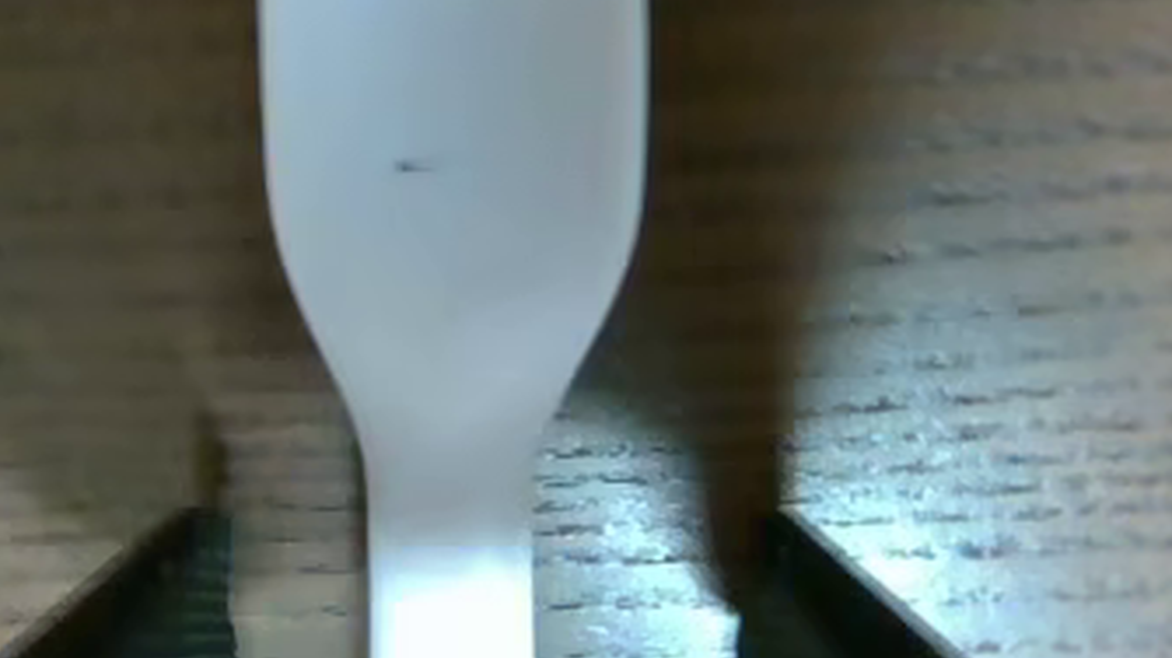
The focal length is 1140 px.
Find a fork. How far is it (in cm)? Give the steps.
Position in the image: (453, 68)
Edges: (267, 168), (641, 168)
Size in pixels = 641 − 267 = 374 px
True size ≈ 2.5 cm
Depth = focal length × true size ÷ size in pixels = 1140 × 2.5 ÷ 374 = 7.6 cm
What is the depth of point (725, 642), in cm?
7.8
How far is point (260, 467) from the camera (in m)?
0.094
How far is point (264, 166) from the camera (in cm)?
8.2
